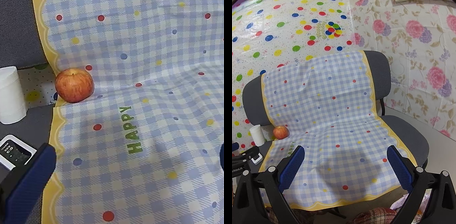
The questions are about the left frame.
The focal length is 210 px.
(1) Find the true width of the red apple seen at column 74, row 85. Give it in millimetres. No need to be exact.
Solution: About 80 millimeters.
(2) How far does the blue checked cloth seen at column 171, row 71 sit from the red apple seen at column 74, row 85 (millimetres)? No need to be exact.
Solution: About 236 millimeters.
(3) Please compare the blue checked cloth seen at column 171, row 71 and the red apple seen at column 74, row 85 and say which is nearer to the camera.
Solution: The red apple.
